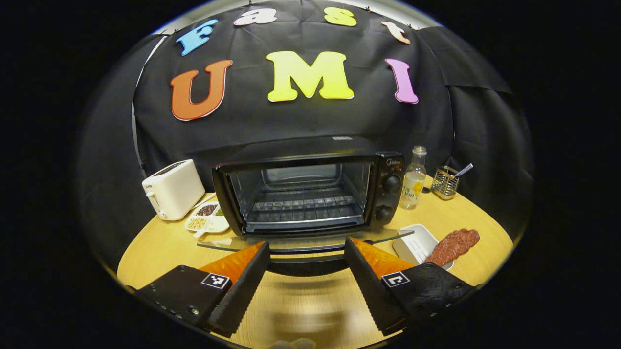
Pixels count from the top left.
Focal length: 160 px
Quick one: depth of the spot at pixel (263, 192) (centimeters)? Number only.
40.9

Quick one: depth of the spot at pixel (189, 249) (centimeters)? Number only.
24.0

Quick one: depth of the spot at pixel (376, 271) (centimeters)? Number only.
7.8

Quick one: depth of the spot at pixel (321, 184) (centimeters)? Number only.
44.8

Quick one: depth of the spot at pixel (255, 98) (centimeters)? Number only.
49.2

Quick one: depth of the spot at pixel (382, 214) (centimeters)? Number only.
27.0

